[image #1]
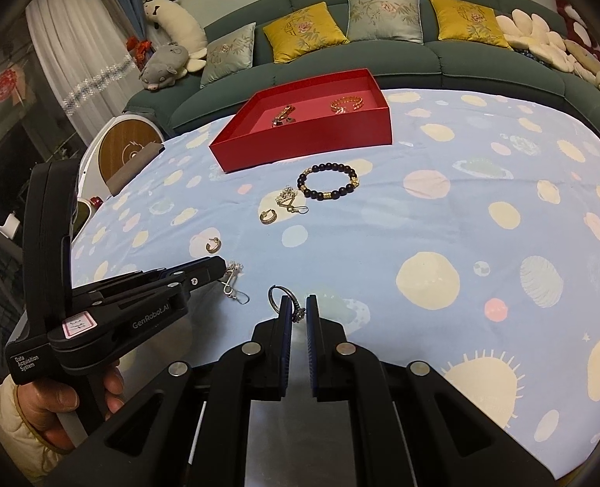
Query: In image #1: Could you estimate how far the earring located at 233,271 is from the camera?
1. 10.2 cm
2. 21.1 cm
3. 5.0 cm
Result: 2
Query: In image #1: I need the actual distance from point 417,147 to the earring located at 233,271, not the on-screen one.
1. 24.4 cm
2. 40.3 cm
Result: 1
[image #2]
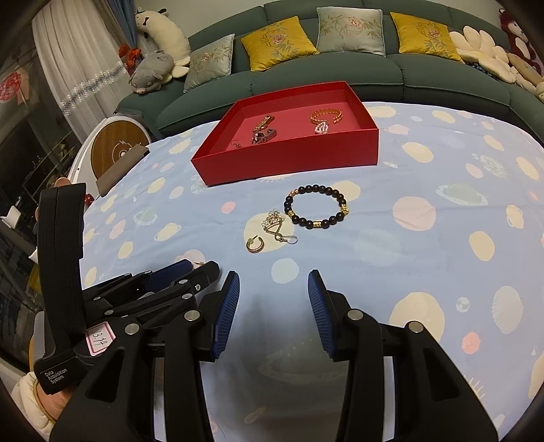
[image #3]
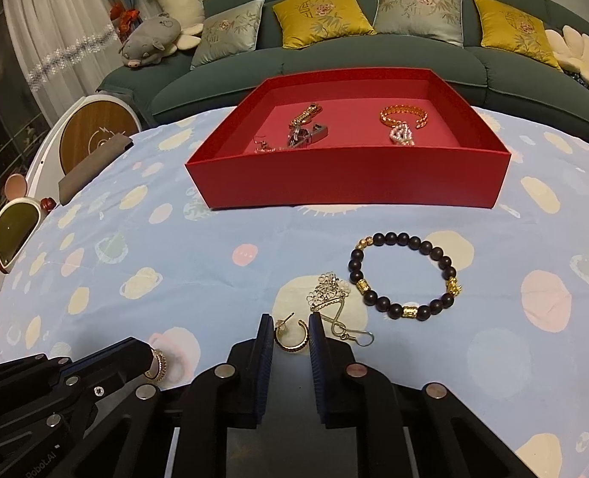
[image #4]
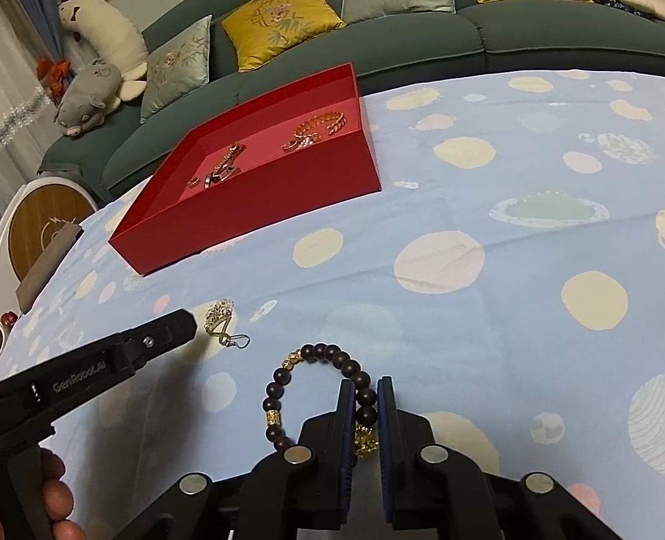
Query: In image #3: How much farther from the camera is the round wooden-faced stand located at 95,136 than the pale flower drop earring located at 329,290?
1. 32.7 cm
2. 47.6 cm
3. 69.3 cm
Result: 3
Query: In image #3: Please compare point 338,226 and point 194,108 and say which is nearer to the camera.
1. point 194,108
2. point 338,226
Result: 2
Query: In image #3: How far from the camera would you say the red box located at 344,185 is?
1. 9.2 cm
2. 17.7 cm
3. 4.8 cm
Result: 2
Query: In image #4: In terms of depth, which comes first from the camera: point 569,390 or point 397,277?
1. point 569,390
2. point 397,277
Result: 1
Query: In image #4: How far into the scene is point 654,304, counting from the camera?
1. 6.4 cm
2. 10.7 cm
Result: 2
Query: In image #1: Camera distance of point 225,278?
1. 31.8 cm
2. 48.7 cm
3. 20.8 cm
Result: 3
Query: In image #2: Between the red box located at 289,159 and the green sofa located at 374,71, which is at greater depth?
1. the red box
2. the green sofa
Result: 2
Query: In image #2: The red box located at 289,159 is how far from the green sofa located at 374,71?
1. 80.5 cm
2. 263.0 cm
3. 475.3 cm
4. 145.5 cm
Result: 1
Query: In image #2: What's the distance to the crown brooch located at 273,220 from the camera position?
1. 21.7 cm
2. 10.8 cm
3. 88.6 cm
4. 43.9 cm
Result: 1
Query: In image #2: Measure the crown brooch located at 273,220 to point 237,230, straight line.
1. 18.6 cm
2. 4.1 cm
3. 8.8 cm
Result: 2
